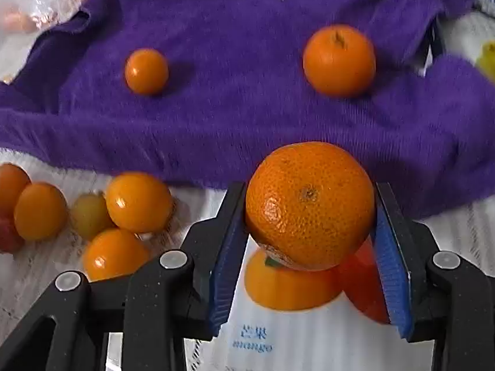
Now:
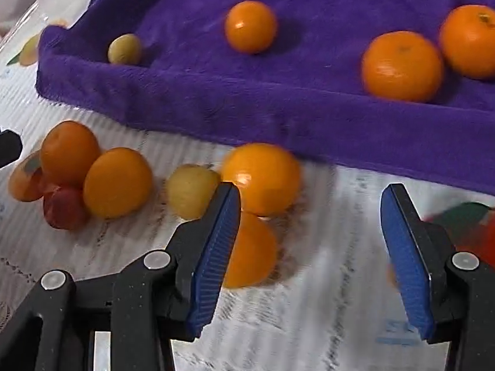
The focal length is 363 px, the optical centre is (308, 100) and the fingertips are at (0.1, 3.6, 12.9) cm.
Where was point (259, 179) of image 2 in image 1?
[133, 202]
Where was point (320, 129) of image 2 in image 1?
[187, 159]
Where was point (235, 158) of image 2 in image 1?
[114, 186]
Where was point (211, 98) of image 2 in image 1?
[103, 138]
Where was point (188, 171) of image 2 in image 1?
[85, 199]
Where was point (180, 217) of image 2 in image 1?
[85, 239]
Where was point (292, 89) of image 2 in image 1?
[167, 125]
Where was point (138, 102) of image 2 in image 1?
[56, 145]
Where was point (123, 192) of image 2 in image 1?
[43, 219]
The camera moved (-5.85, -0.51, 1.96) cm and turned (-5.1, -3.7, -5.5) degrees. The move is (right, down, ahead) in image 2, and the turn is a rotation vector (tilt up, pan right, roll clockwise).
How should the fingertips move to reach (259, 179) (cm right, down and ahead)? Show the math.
In image 1: (133, 202)
Lens distortion: too large to triangulate
Depth ~ 14.2 cm
Right of the camera = (x - centre x) * depth / focal length = (259 - 308) * 14.2 / 363 = -1.9 cm
Down from the camera = (y - centre y) * depth / focal length = (179 - 100) * 14.2 / 363 = 3.1 cm
From the fingertips = (right, down, depth) - fingertips = (-1.9, 3.1, 14.2) - (0.1, 3.6, 12.9) = (-2.0, -0.5, 1.3) cm
Between the fingers? maybe
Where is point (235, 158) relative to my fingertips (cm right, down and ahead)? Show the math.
In image 1: (114, 186)
Lens distortion: too large to triangulate
Depth ~ 14.8 cm
Right of the camera = (x - centre x) * depth / focal length = (235 - 308) * 14.8 / 363 = -3.0 cm
Down from the camera = (y - centre y) * depth / focal length = (158 - 100) * 14.8 / 363 = 2.4 cm
From the fingertips = (right, down, depth) - fingertips = (-3.0, 2.4, 14.8) - (0.1, 3.6, 12.9) = (-3.1, -1.2, 1.9) cm
Between the fingers? no
